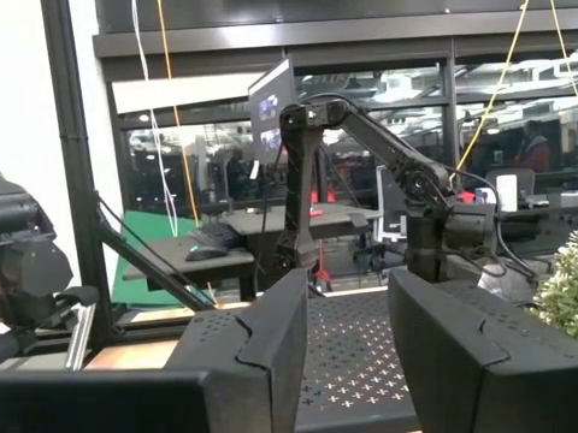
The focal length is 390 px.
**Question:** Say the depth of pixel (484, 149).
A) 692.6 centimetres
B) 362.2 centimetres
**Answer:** B

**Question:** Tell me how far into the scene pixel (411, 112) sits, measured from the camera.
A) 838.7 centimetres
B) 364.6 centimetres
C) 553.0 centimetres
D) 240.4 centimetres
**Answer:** B

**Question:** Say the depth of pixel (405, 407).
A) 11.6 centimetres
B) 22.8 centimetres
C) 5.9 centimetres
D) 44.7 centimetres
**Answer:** B

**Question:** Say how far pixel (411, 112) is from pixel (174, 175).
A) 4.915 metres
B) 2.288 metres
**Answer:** B

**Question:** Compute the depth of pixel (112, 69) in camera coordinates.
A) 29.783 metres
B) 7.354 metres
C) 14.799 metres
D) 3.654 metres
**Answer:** D

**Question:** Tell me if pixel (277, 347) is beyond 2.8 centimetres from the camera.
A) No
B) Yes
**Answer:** B

